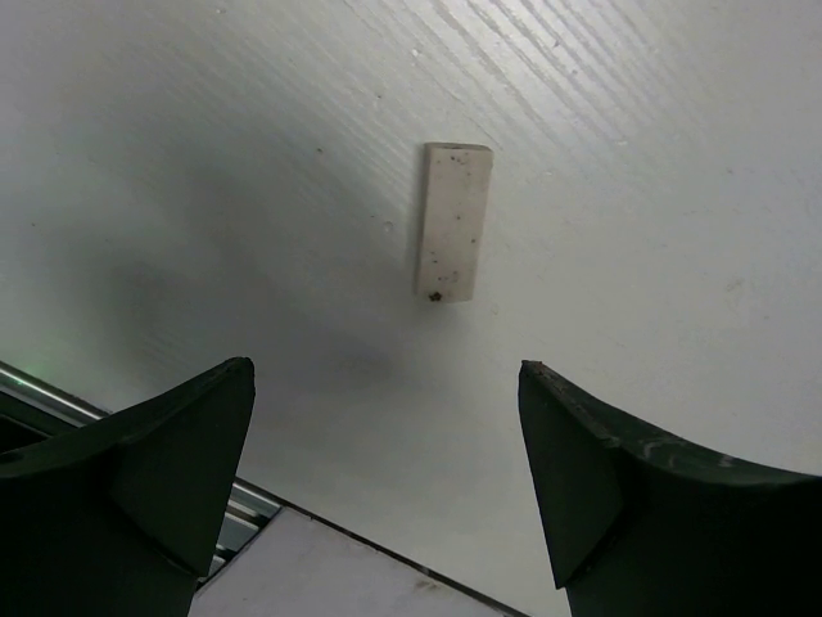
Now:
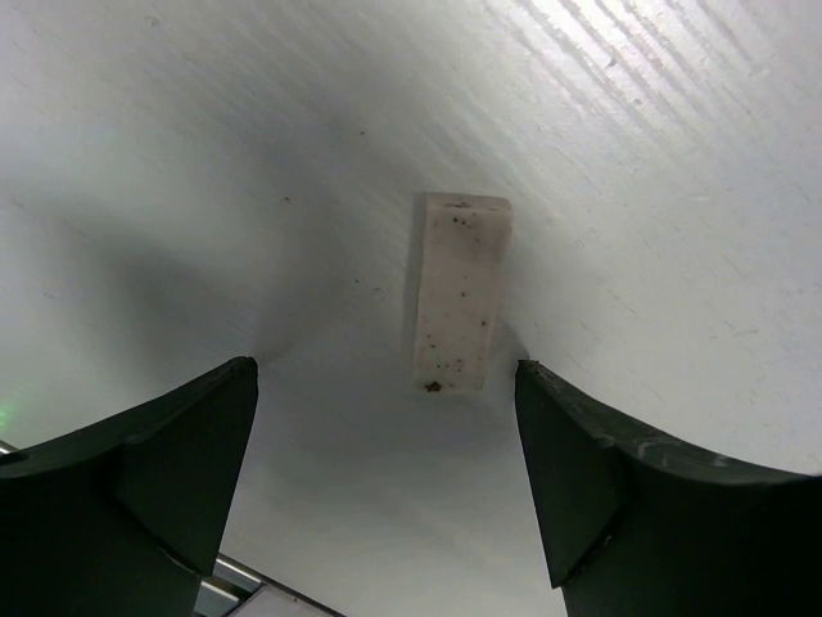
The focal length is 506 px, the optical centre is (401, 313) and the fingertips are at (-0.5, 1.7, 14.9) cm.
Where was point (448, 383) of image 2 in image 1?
[447, 293]
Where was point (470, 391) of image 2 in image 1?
[464, 299]
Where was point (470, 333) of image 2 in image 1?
[463, 249]
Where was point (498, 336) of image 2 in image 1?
[482, 256]
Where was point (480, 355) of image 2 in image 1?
[471, 267]
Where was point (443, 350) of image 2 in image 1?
[443, 264]
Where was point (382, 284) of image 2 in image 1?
[391, 218]
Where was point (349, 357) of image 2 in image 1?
[364, 282]
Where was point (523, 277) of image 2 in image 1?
[499, 208]
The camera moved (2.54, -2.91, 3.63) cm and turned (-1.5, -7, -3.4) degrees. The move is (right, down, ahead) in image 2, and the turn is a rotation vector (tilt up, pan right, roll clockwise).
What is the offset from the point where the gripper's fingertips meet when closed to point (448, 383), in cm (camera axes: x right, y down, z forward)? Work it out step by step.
In image 1: (447, 293)
Lens distortion: small
Without the rotation = (447, 293) rotated by (1.5, 7, 3.4) degrees = (512, 284)
Disparity in y = 284 - 383 = -99 px
Pixels from centre = 284 - 313 = -29 px
Depth = (focal length * move down - pixels from centre * move ahead) / disparity = (506 * (-2.91) - (-29) * 3.63) / (-99) = (-1472.46 - (-105.27)) / (-99) = -1367.19 / (-99) = 13.8 cm
Right of the camera = (x - centre x) * depth / focal length = (448 - 401) * 13.8 / 506 = 1.3 cm
Down from the camera = (y - centre y) * depth / focal length = (383 - 313) * 13.8 / 506 = 1.9 cm
Offset = (right, down, depth) - fingertips = (1.3, 1.9, 13.8) - (-0.5, 1.7, 14.9) = (1.8, 0.2, -1.1) cm
Would the fingertips close on that exact spot? yes
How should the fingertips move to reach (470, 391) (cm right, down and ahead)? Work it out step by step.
In image 1: (464, 299)
Lens distortion: small
Without the rotation = (464, 299) rotated by (1.5, 7, 3.4) degrees = (529, 291)
Disparity in y = 291 - 391 = -100 px
Pixels from centre = 291 - 313 = -22 px
Depth = (focal length * move down - pixels from centre * move ahead) / disparity = (506 * (-2.91) - (-22) * 3.63) / (-100) = (-1472.46 - (-79.86)) / (-100) = -1392.6 / (-100) = 13.9 cm
Right of the camera = (x - centre x) * depth / focal length = (470 - 401) * 13.9 / 506 = 1.9 cm
Down from the camera = (y - centre y) * depth / focal length = (391 - 313) * 13.9 / 506 = 2.1 cm
Offset = (right, down, depth) - fingertips = (1.9, 2.1, 13.9) - (-0.5, 1.7, 14.9) = (2.4, 0.4, -1.0) cm
Would the fingertips close on that exact spot? maybe
